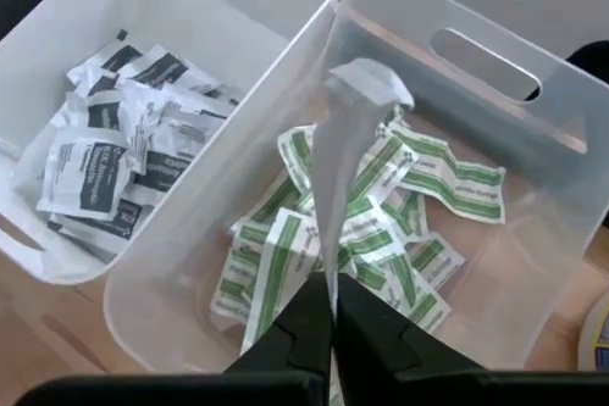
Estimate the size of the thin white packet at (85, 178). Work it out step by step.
Physical span ≈ 4.7 cm
Opposite edges: (78, 216), (96, 130)
Span in the image = √((96 − 78)² + (216 − 130)²) = 88 px
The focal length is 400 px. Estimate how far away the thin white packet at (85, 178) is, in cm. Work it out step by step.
Depth = focal length × physical span / span in the image = 400 × 4.7 / 88 = 21.4 cm
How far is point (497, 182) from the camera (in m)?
0.227
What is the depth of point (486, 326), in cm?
21.4
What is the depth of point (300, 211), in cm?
19.8
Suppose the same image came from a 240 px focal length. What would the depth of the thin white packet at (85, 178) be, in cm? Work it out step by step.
Depth = focal length × physical span / span in the image = 240 × 4.7 / 88 = 12.8 cm
